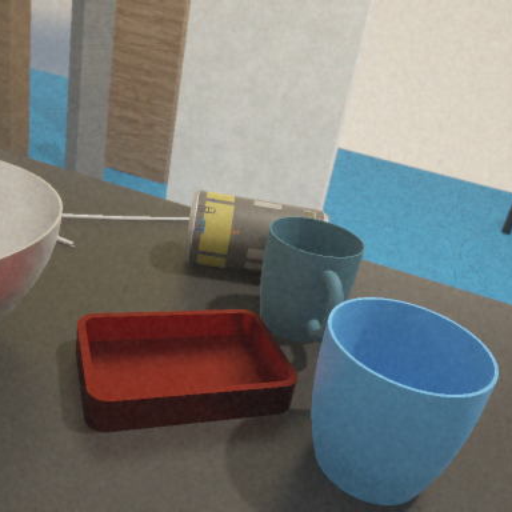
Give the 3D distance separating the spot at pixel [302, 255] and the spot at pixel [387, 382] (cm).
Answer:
15cm.
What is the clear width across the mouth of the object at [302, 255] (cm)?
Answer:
7cm.
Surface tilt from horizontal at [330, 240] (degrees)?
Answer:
89°.
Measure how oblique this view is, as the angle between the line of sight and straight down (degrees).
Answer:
66°.
